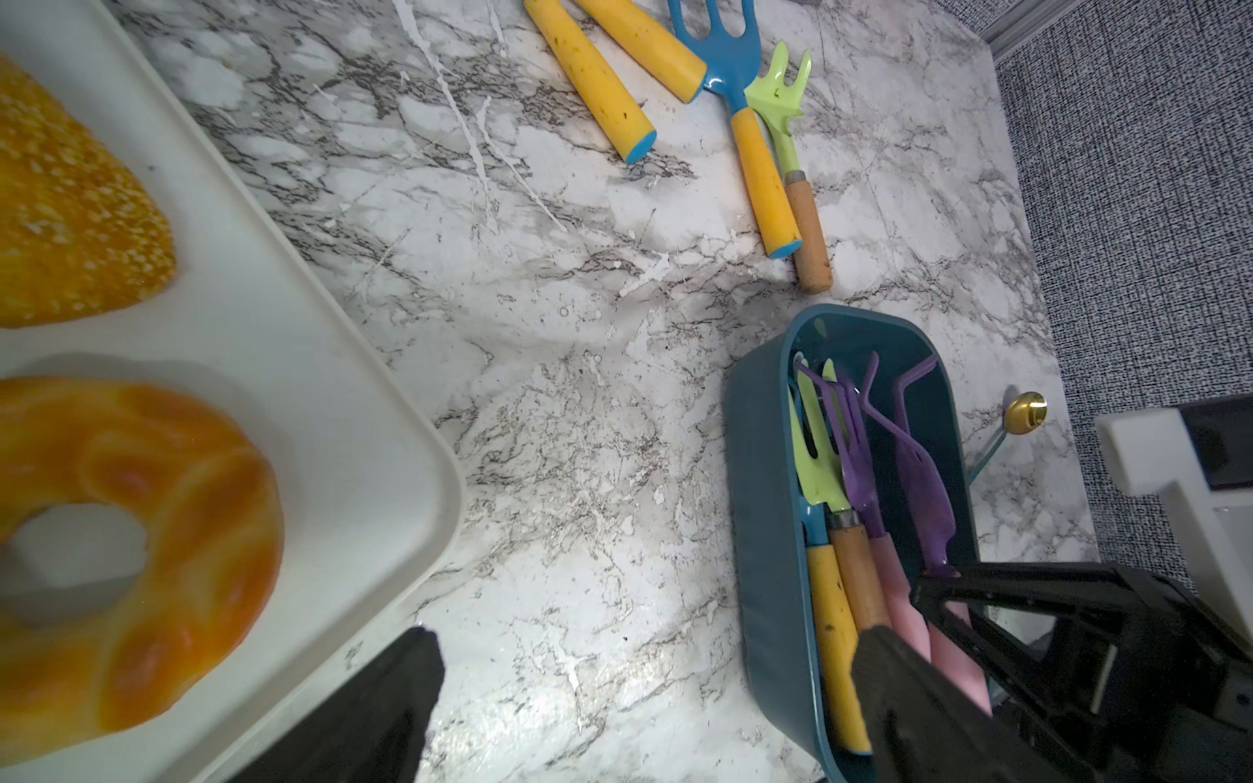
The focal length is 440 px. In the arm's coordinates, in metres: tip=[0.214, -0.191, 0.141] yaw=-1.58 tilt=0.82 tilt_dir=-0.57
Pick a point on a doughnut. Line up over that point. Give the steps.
Doughnut: at (132, 447)
Going straight down, the gripper lands at: (502, 564)
Offset right in the picture ≈ -0.121 m
Offset up in the picture ≈ 0.044 m
Picture right, in the arm's axes = (cos(yaw), sin(yaw)) = (cos(-1.58), sin(-1.58)) = (-0.009, -1.000)
Picture up, in the arm's axes = (-sin(yaw), cos(yaw)) = (1.000, -0.009)
Move = offset right × picture right + offset up × picture up = -0.121 × (-0.009, -1.000) + 0.044 × (1.000, -0.009) = (0.045, 0.121) m
New position = tip + move = (0.214, -0.191) + (0.045, 0.121) = (0.259, -0.070) m
Distance to move = √(0.045² + 0.121²) = 0.129 m
Lined up to begin with (within 0.02 m)? 0.129 ≥ 0.02, so no
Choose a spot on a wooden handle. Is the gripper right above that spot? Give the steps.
Wooden handle: at (811, 259)
Going straight down, the gripper lands at: (502, 564)
Offset right in the picture ≈ 0.204 m
Offset up in the picture ≈ 0.188 m
Picture right, in the arm's axes = (cos(yaw), sin(yaw)) = (cos(-1.58), sin(-1.58)) = (-0.009, -1.000)
Picture up, in the arm's axes = (-sin(yaw), cos(yaw)) = (1.000, -0.009)
Move = offset right × picture right + offset up × picture up = 0.204 × (-0.009, -1.000) + 0.188 × (1.000, -0.009) = (0.186, -0.206) m
New position = tip + move = (0.214, -0.191) + (0.186, -0.206) = (0.400, -0.397) m
Distance to move = √(0.186² + (-0.206)²) = 0.278 m
Lined up (within 0.02 m)? 0.278 ≥ 0.02, so no
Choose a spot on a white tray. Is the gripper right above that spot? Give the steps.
White tray: at (245, 335)
Going straight down, the gripper lands at: (502, 564)
Offset right in the picture ≈ -0.105 m
Offset up in the picture ≈ 0.088 m
Picture right, in the arm's axes = (cos(yaw), sin(yaw)) = (cos(-1.58), sin(-1.58)) = (-0.009, -1.000)
Picture up, in the arm's axes = (-sin(yaw), cos(yaw)) = (1.000, -0.009)
Move = offset right × picture right + offset up × picture up = -0.105 × (-0.009, -1.000) + 0.088 × (1.000, -0.009) = (0.089, 0.104) m
New position = tip + move = (0.214, -0.191) + (0.089, 0.104) = (0.303, -0.087) m
Distance to move = √(0.089² + 0.104²) = 0.137 m
Lined up (within 0.02 m)? 0.137 ≥ 0.02, so no
